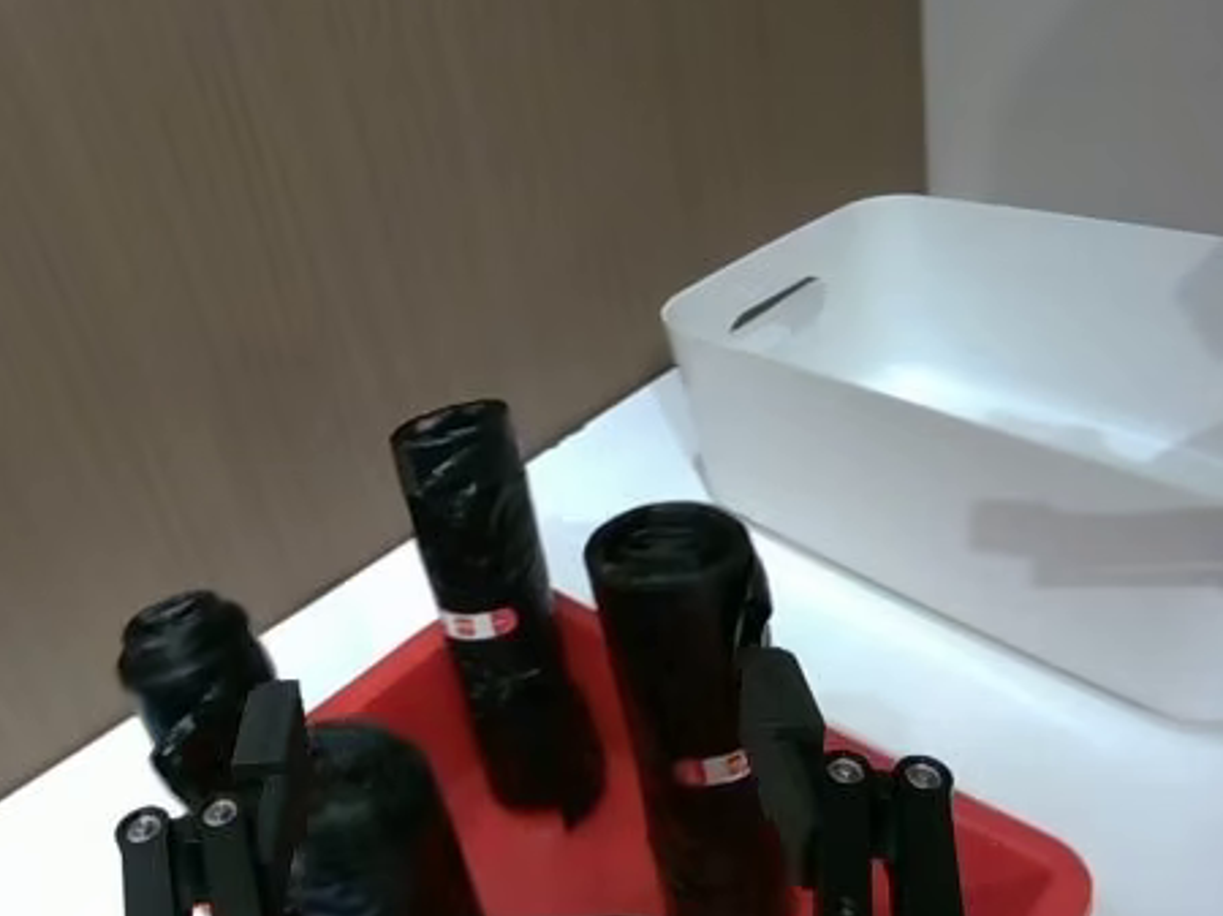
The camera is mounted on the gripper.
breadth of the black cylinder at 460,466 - 0.04 meters
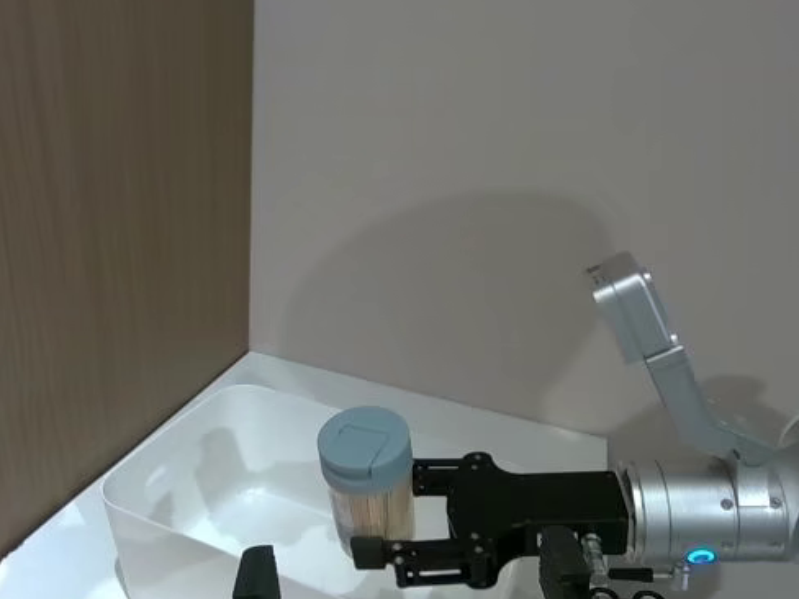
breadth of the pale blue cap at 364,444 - 0.05 meters
